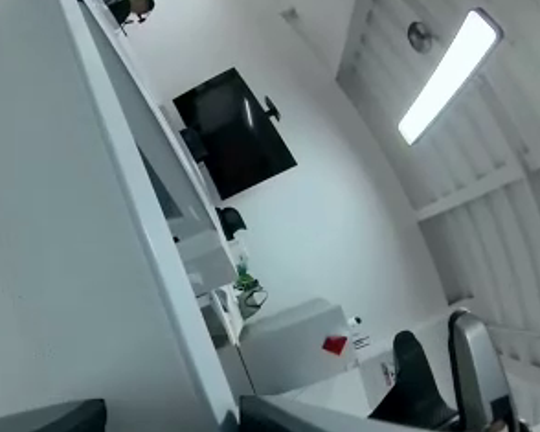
what depth is point 337,149 at
[m] No need to be exact. Tell me briefly.
About 3.1 m from the camera.

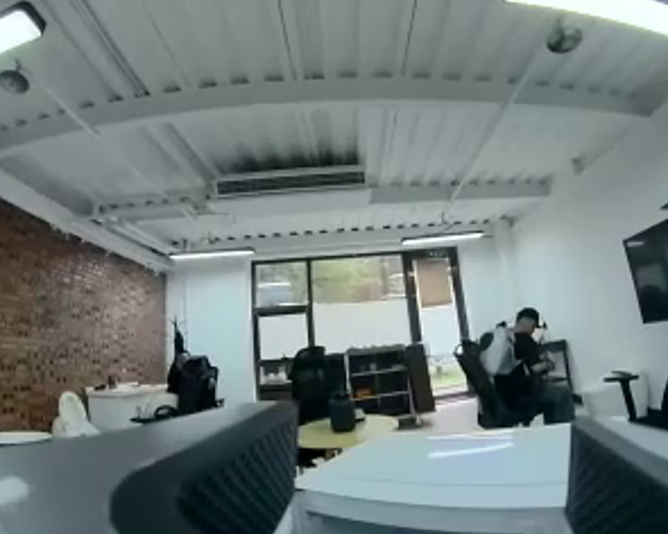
what depth is point 535,209 at
[m] No need to be exact. Tell me briefly.
About 4.1 m from the camera.

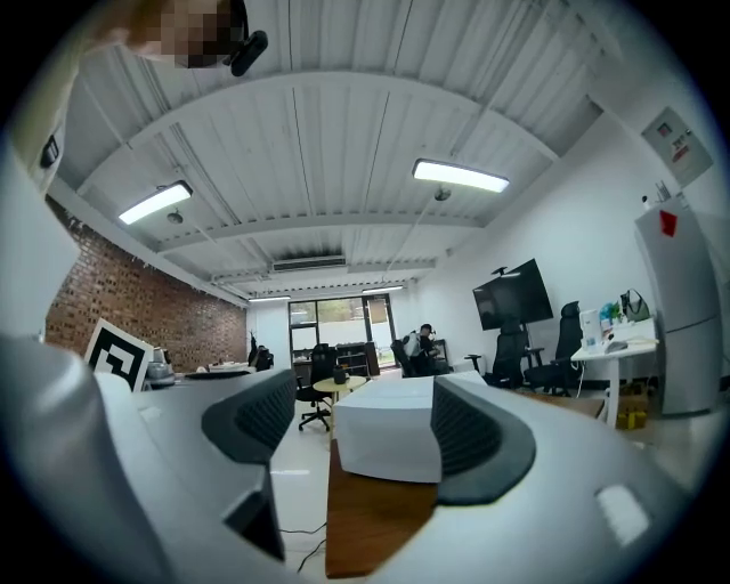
what depth is point 311,269 at
[m] No need to be exact. Tell me briefly.
About 3.2 m from the camera.

